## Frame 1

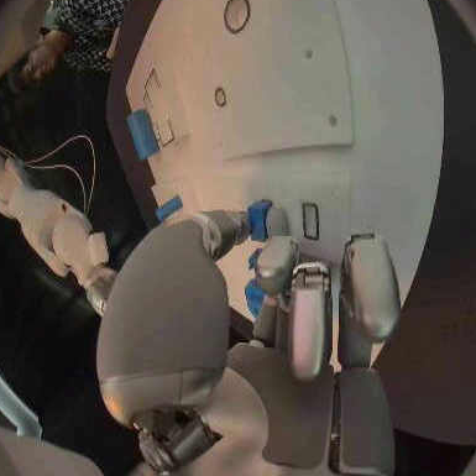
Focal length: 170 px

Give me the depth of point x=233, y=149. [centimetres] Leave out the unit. 12.8
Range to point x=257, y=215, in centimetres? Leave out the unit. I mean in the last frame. 12.2
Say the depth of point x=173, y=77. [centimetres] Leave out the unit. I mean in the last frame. 13.3
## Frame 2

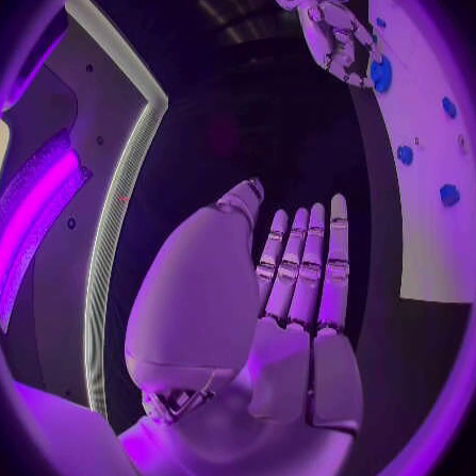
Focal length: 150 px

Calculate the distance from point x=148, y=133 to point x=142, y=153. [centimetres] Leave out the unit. 21.8
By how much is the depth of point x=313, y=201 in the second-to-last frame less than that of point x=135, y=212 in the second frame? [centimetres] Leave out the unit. 94.7
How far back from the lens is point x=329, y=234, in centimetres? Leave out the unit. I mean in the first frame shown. 10.4
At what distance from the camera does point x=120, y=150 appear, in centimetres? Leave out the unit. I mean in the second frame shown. 107.2
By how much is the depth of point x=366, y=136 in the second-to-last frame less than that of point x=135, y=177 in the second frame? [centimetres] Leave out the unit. 111.7
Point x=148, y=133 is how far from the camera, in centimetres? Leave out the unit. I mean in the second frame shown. 124.1
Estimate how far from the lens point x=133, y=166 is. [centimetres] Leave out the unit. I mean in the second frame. 116.5
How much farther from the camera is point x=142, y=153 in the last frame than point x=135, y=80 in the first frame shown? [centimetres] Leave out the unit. 101.7
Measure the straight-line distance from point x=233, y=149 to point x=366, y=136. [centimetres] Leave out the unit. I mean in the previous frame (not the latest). 9.5
